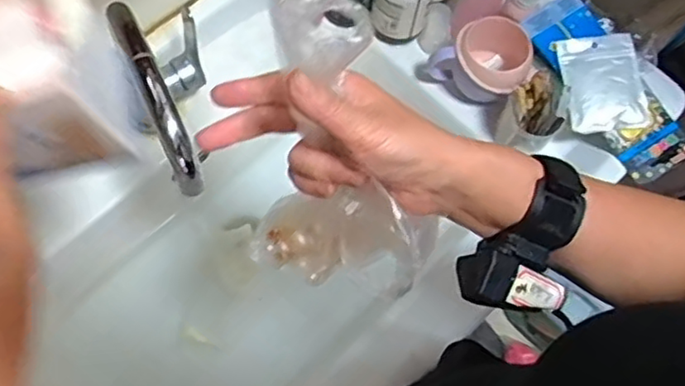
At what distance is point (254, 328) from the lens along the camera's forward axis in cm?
89.7

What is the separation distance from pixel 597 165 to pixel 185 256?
56.6 centimetres

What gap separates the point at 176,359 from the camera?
900 millimetres

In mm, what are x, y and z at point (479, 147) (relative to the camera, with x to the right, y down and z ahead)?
(83, -27, 398)

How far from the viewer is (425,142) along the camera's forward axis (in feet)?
1.260

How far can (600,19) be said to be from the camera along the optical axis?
2.735ft

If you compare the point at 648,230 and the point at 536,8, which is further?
the point at 536,8

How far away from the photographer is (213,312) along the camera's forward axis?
0.889 metres

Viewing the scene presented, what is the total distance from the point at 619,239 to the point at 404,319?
0.321 metres

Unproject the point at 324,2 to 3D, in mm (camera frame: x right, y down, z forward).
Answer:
(-10, -101, 346)

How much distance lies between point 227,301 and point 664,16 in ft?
2.233

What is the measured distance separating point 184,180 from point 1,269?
0.984 feet

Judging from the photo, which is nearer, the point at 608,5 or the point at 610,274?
the point at 610,274

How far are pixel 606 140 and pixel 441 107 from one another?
205mm

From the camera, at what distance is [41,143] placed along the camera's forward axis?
307 millimetres

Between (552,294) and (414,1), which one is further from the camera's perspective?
(414,1)

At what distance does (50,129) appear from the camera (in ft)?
0.984

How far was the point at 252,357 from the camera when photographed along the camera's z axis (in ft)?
2.959

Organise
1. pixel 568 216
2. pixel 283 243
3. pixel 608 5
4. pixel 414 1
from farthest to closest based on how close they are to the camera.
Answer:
pixel 608 5, pixel 414 1, pixel 283 243, pixel 568 216

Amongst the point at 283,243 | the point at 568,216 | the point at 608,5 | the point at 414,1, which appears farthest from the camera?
the point at 608,5

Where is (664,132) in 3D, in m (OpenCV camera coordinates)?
(0.381, -0.071, 0.779)

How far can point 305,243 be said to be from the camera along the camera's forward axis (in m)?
0.455

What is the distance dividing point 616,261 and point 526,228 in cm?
6.4
